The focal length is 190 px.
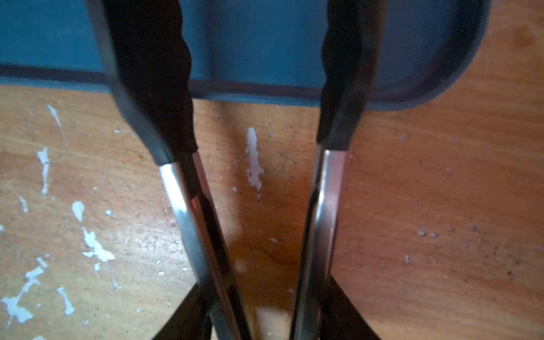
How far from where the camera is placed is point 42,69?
0.085m

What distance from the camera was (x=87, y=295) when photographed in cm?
9.9

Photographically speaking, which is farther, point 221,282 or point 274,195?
point 274,195

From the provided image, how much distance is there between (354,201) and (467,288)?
0.247ft

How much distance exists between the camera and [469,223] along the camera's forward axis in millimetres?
96

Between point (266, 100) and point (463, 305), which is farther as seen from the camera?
point (463, 305)

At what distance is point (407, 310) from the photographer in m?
0.101

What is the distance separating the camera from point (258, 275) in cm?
9.8

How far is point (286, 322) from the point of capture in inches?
3.96

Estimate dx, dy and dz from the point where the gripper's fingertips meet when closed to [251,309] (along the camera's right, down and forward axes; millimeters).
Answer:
(-8, 20, 5)

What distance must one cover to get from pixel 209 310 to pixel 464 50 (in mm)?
135

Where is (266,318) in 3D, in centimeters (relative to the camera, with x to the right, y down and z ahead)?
(0.0, 7.5, 10.0)

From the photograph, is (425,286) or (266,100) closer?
(266,100)

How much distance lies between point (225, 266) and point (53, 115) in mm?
105

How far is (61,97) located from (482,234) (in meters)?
0.217

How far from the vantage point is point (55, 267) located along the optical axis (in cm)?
9.8

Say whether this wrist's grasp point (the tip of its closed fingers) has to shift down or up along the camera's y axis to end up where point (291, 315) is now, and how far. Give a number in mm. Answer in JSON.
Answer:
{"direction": "down", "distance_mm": 23}

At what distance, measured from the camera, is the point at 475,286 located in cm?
9.9

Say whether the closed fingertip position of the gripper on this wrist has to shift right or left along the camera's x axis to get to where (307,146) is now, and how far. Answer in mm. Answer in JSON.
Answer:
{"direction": "right", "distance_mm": 19}

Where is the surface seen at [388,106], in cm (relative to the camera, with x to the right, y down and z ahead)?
(5.0, -2.2, 7.8)

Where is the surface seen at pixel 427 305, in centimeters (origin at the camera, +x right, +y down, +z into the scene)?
(8.5, 6.9, 10.0)

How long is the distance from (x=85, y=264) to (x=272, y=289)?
97 mm

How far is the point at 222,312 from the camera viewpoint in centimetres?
6.8

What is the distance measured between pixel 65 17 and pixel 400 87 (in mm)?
151

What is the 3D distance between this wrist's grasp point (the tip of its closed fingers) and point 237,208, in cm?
3.4
